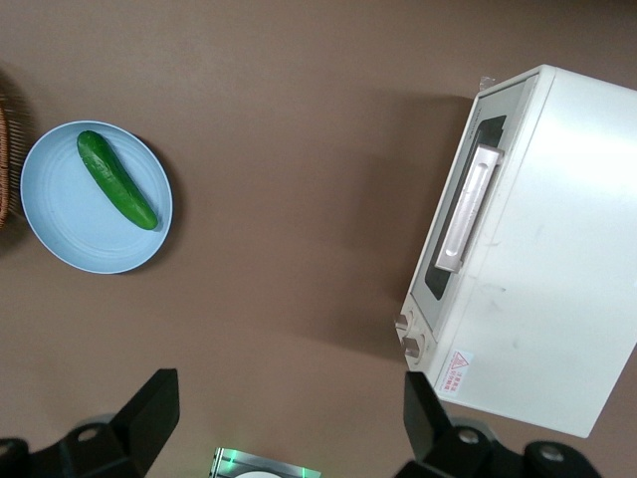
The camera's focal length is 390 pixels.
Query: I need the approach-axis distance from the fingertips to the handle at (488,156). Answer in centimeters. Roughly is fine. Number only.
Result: 24
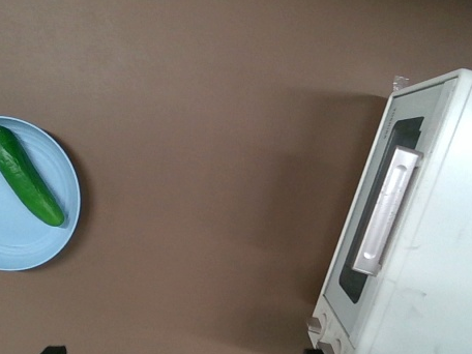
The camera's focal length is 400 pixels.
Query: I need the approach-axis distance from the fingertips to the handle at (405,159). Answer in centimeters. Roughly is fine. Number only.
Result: 25
